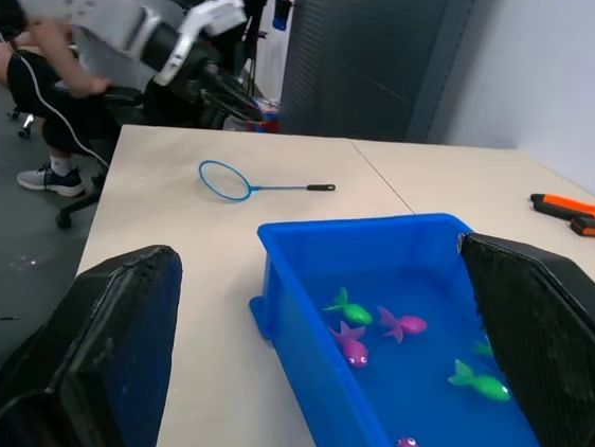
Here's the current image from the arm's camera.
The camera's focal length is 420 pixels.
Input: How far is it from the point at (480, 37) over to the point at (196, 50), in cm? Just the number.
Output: 75
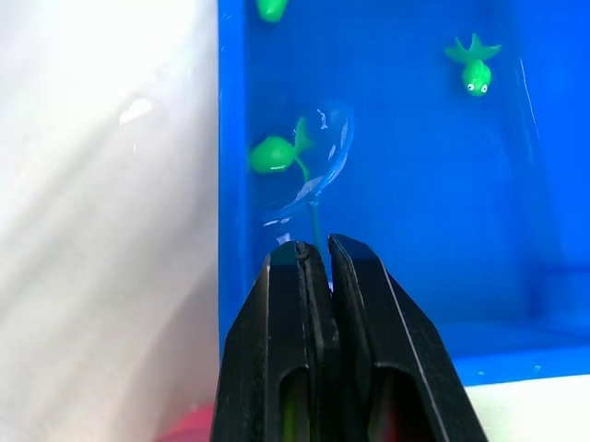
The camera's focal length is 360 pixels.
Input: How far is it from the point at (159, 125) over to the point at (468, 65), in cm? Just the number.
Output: 18
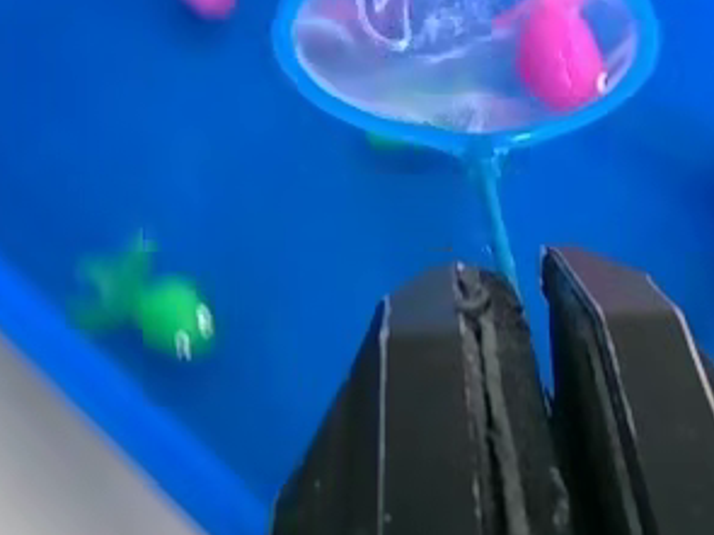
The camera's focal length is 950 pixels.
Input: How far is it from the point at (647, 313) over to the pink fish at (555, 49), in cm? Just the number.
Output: 13
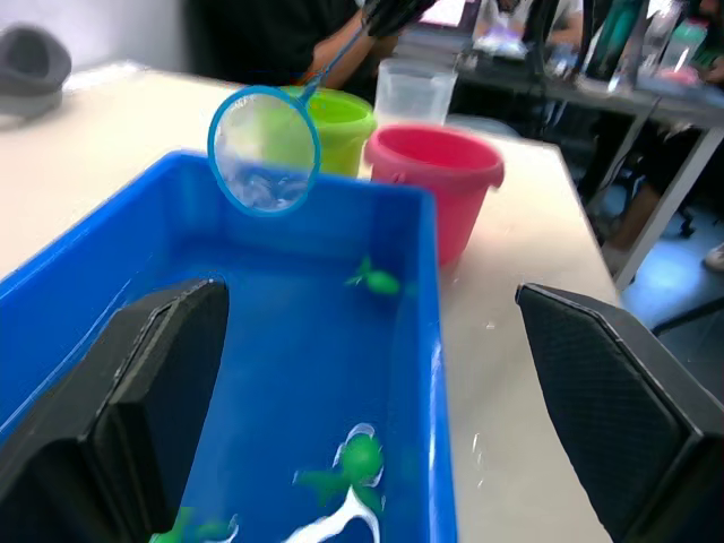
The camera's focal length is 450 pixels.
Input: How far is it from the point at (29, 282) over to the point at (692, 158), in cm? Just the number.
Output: 136
